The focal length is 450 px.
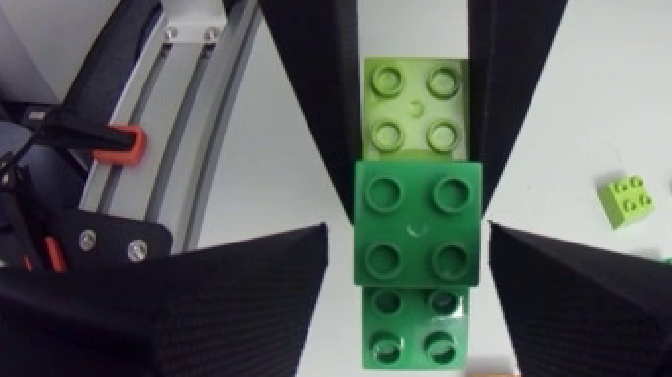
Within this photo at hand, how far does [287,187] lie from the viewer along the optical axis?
0.318 m

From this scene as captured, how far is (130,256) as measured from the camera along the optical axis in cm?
24.9

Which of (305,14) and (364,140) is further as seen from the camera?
(364,140)

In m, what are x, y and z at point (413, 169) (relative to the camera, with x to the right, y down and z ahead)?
(0.019, -0.004, 0.107)

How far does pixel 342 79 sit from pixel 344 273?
0.661ft

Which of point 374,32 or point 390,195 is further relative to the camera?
point 374,32

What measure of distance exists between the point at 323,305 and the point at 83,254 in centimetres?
15.7

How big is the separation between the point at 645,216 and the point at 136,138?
14.57 inches

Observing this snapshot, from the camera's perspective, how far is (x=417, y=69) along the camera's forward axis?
0.124 m

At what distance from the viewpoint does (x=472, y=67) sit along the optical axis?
0.116m

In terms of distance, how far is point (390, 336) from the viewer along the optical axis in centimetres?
12.1

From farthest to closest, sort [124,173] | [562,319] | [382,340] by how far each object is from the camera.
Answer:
[124,173] → [382,340] → [562,319]

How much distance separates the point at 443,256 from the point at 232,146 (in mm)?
257

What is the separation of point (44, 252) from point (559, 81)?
421 mm

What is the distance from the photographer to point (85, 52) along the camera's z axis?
1.331 m

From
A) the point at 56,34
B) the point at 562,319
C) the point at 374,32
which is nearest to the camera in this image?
the point at 562,319

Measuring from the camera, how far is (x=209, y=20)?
1.122 ft

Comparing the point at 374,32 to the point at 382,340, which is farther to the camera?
the point at 374,32

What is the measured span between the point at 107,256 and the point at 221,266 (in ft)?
0.730

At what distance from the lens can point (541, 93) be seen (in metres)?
0.343

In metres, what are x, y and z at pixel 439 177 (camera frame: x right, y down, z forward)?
(0.025, -0.002, 0.106)

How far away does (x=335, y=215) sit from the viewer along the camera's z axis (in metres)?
0.307

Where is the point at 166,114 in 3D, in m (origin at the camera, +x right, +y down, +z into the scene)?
(-0.125, -0.049, 0.306)
